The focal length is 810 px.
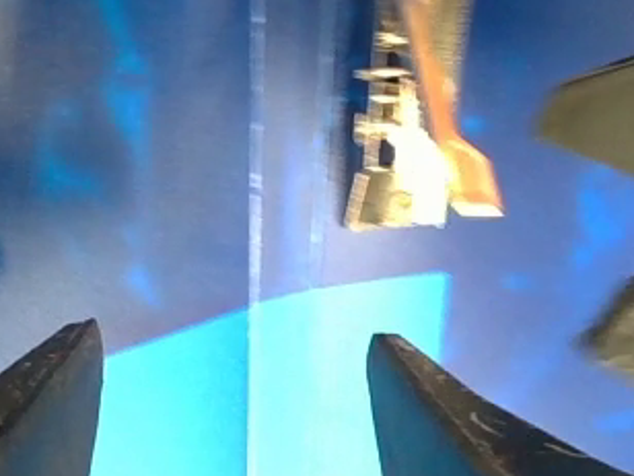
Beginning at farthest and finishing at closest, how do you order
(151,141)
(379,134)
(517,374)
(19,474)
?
(517,374) → (379,134) → (151,141) → (19,474)

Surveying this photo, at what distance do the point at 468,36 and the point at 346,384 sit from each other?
10.3 cm

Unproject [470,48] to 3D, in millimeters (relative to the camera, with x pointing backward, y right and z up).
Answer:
(-212, 39, 49)

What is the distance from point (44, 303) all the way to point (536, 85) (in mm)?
144

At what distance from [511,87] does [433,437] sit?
0.140 metres

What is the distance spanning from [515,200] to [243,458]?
0.358ft

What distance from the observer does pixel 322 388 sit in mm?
233

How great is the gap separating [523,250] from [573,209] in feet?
0.068

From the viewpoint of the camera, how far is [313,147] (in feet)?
0.658

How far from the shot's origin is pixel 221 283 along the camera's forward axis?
20.2cm

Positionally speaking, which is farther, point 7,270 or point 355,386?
point 355,386

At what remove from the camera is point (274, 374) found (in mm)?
223

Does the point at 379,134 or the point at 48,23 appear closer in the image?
the point at 48,23

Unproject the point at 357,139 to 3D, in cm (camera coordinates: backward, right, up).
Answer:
(-20.6, 1.0, 2.5)

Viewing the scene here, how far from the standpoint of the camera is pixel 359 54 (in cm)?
19.7

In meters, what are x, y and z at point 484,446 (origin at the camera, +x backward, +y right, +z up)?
(-0.093, 0.019, -0.024)

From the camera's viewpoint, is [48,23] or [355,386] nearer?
[48,23]

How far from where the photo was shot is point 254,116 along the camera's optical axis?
7.45 inches

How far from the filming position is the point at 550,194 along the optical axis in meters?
0.248

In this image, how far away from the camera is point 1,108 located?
0.525ft

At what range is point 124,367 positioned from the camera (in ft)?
0.648

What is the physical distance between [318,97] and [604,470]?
0.416 ft

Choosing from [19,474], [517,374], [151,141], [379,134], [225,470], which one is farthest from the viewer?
[517,374]
